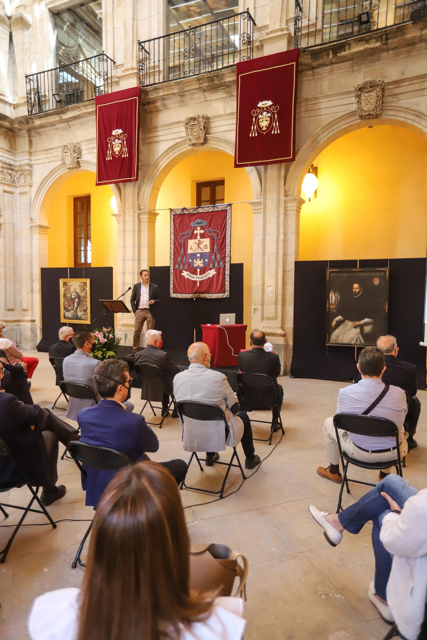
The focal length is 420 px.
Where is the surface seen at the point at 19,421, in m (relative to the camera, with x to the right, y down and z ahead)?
(-1.28, 0.67, 2.76)

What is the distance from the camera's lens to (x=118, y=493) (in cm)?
93

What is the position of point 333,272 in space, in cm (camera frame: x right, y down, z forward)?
(225, -90, 784)

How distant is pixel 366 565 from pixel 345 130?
748cm

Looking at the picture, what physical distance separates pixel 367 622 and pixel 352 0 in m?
10.7

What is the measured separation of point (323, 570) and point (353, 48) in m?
8.00

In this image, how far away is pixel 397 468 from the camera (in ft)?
10.4

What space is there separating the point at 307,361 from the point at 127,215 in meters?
5.34

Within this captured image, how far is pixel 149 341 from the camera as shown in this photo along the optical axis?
5109 mm

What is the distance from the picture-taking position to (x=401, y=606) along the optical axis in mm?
1649

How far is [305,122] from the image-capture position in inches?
314

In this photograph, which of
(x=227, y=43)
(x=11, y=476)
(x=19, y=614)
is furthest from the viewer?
(x=227, y=43)

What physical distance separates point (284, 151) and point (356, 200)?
2.94 metres

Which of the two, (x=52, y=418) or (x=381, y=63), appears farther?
(x=381, y=63)

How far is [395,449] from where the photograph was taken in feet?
10.1

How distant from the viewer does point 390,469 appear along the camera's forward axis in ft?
12.7

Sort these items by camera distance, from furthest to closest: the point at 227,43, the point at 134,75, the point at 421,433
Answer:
1. the point at 227,43
2. the point at 134,75
3. the point at 421,433

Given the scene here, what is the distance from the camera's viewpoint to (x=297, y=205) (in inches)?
322

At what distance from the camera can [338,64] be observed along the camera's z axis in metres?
7.53

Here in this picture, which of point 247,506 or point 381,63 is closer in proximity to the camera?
point 247,506

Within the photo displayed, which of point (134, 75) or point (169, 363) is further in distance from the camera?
point (134, 75)

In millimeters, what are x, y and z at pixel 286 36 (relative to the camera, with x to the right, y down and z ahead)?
(1349, -5221, 7707)

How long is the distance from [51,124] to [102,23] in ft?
8.82
